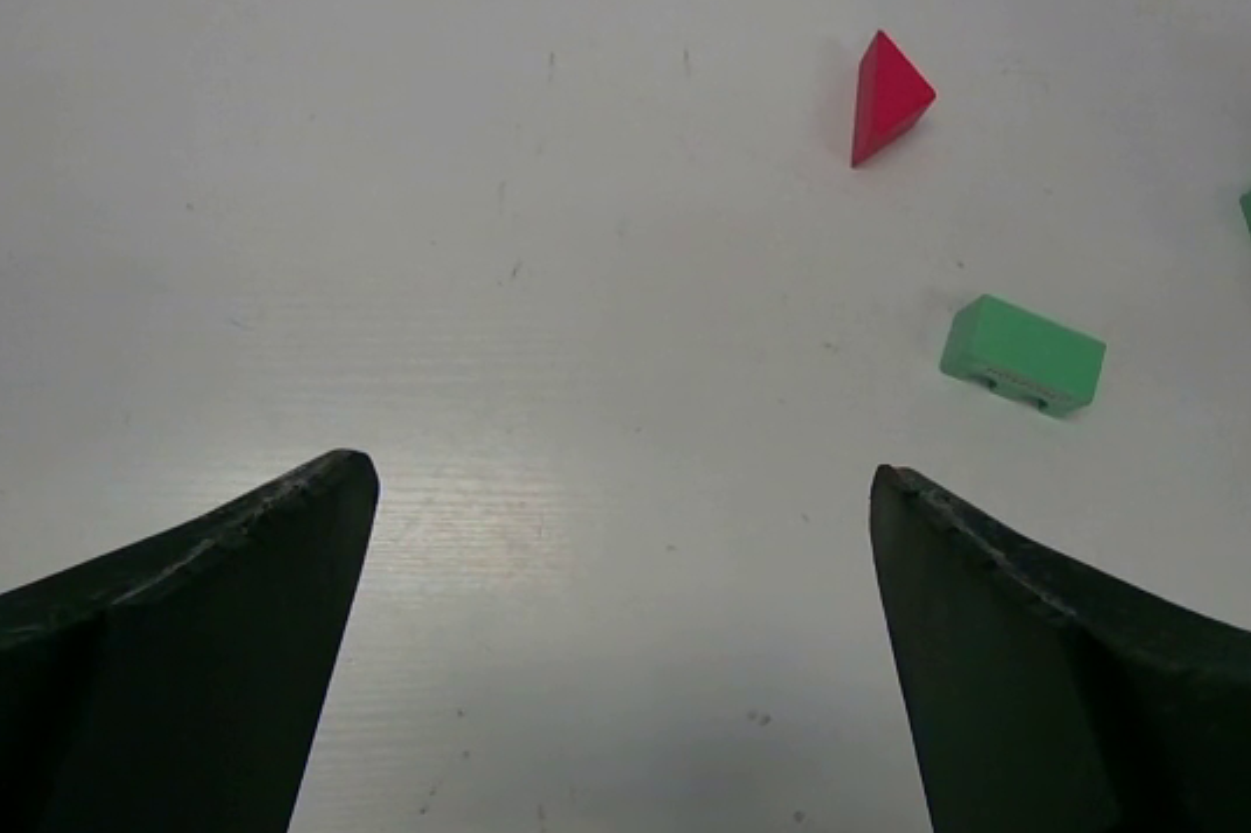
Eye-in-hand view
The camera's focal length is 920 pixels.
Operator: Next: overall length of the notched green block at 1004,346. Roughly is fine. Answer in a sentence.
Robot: In real life, the notched green block at 1004,346 is about 6 centimetres long.
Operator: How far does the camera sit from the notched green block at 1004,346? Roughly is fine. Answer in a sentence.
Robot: The z-distance from the camera to the notched green block at 1004,346 is 39 centimetres.
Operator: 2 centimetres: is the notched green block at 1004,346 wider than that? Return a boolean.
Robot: True
